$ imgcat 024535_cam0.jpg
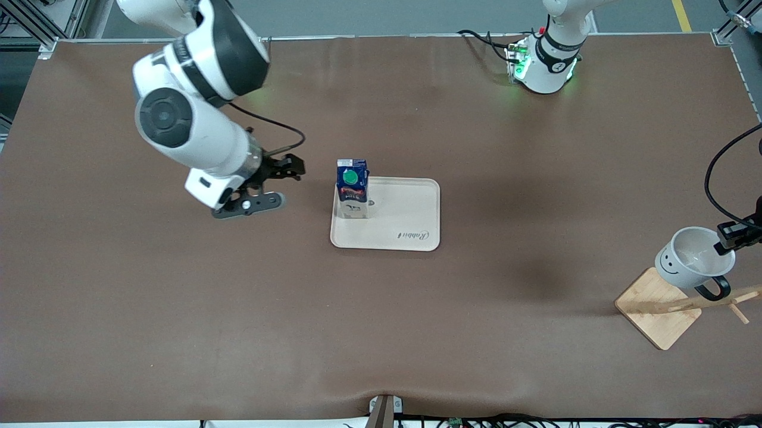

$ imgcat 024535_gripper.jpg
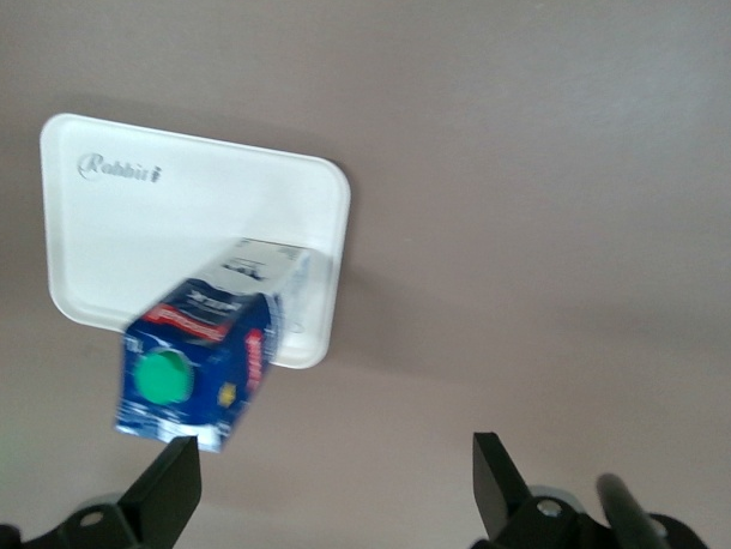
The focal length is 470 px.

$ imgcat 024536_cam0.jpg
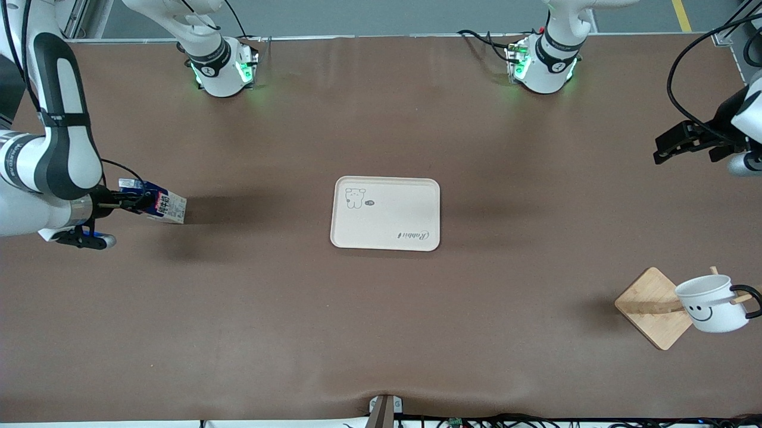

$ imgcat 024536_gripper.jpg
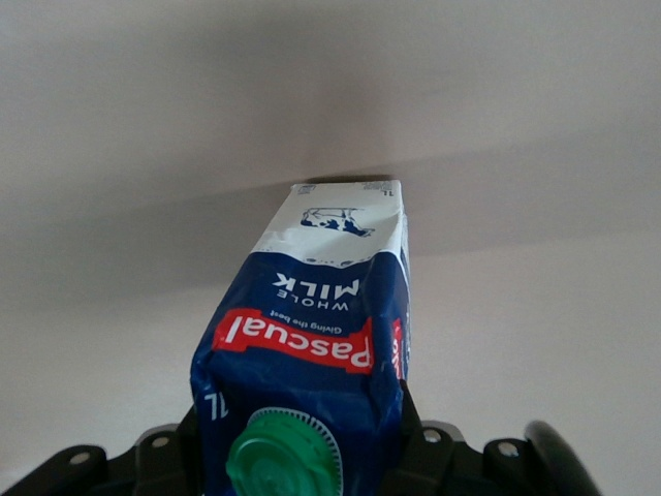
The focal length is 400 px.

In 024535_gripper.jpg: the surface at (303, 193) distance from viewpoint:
44 centimetres
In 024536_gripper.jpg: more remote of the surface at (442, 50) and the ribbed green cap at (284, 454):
the surface at (442, 50)
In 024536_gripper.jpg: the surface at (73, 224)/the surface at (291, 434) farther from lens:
the surface at (73, 224)
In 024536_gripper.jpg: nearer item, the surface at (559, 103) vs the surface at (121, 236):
the surface at (559, 103)
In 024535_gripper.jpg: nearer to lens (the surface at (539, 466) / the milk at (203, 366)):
the milk at (203, 366)
